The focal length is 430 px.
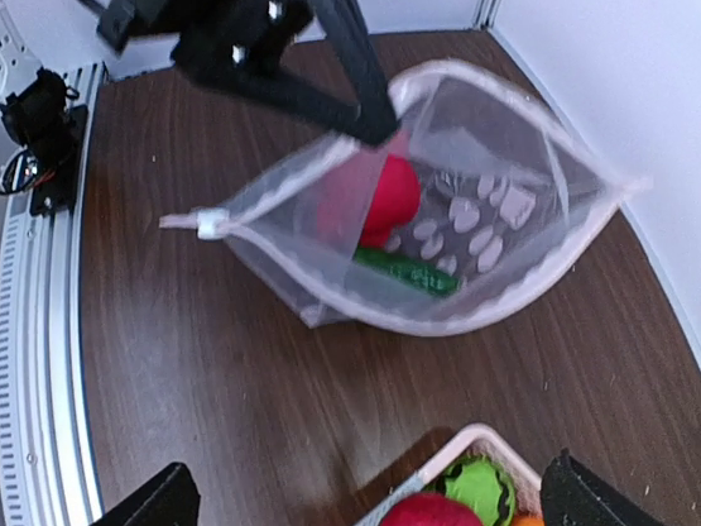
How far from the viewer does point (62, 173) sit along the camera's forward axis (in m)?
0.47

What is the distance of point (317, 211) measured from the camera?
0.19 metres

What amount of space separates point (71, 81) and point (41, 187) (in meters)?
0.25

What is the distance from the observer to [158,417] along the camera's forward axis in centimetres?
36.4

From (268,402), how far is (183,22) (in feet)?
1.10

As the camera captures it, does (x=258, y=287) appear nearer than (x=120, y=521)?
No

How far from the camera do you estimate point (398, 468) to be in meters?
0.36

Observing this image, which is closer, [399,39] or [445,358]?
[445,358]

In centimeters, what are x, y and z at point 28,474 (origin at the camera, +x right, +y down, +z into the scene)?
(-33.2, 21.6, 31.6)

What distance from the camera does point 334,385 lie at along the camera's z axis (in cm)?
39.3

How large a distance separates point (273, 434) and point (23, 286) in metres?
0.35

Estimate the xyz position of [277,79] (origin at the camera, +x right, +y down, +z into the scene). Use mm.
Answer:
(-28, -70, 153)

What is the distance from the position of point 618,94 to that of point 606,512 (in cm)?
62.7

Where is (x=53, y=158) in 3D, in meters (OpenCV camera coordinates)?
(-0.391, -0.135, 0.459)

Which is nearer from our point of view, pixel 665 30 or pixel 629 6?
pixel 665 30

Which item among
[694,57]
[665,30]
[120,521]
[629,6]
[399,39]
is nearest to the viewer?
[120,521]

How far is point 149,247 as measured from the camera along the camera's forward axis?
1.468 feet

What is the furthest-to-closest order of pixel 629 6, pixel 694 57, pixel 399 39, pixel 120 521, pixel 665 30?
pixel 399 39 > pixel 629 6 > pixel 665 30 > pixel 694 57 > pixel 120 521

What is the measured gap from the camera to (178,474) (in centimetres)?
8.6

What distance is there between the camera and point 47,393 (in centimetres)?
35.8

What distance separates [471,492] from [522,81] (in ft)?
2.06

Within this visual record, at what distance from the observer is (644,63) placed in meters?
0.44

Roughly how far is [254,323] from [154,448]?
0.525 ft
